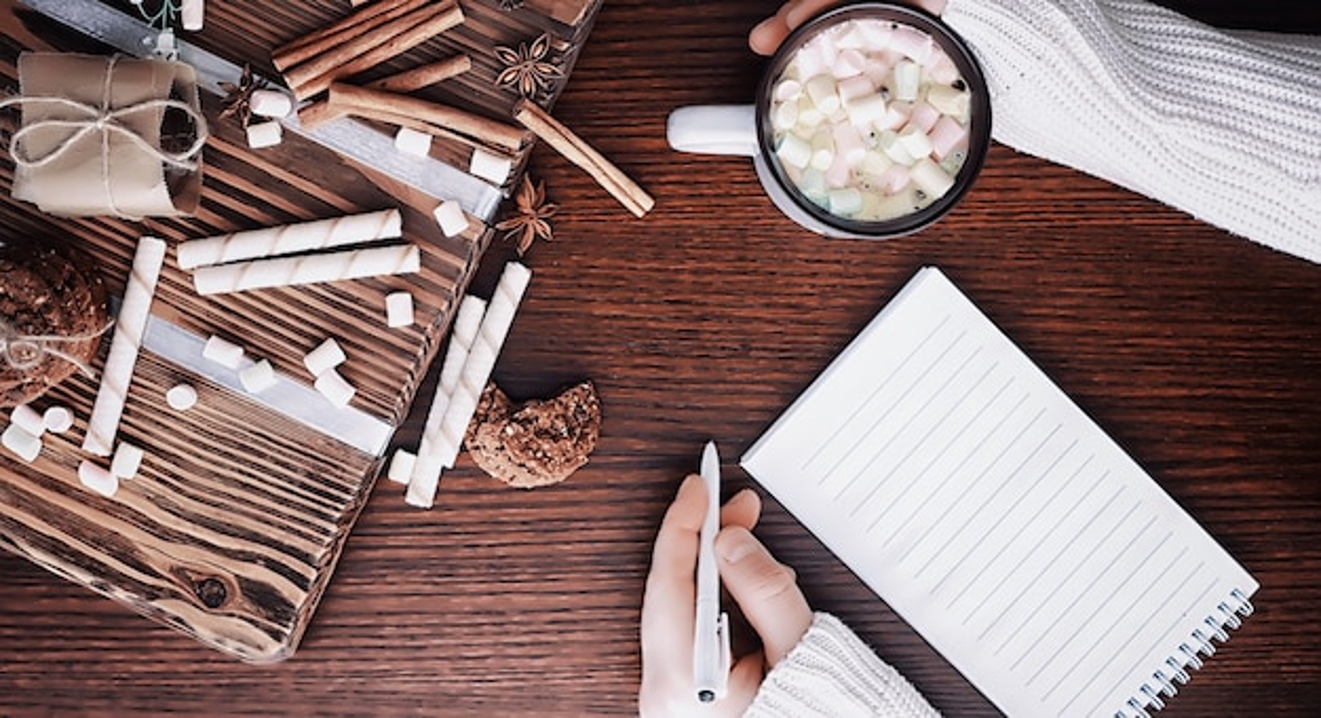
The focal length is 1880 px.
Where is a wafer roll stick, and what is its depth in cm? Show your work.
Position in the image: (469, 383)
Edges: (416, 505), (522, 265)
Apparent span = sqrt((522 - 416)^2 + (505 - 265)^2) = 262 px
Real span: about 12.9 cm
Distance = focal length * real span / apparent span = 1880 * 12.9 / 262 = 92.6 cm
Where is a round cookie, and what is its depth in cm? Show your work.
Position in the image: (534, 436)
Edges: (469, 448), (600, 423)
Apparent span = sqrt((600 - 469)^2 + (448 - 423)^2) = 133 px
Real span: about 6.5 cm
Distance = focal length * real span / apparent span = 1880 * 6.5 / 133 = 91.9 cm
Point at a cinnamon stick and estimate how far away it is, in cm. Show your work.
Position in the image: (423, 115)
Edges: (330, 93), (526, 140)
Apparent span = sqrt((526 - 330)^2 + (140 - 93)^2) = 202 px
Real span: about 9.5 cm
Distance = focal length * real span / apparent span = 1880 * 9.5 / 202 = 88.4 cm
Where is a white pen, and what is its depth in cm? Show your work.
Position in the image: (710, 596)
Edges: (710, 442), (710, 702)
Apparent span = 702 - 442 = 260 px
Real span: about 12.6 cm
Distance = focal length * real span / apparent span = 1880 * 12.6 / 260 = 91.1 cm
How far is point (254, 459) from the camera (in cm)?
91.4
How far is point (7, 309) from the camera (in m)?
0.85
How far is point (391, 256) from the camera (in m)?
0.90
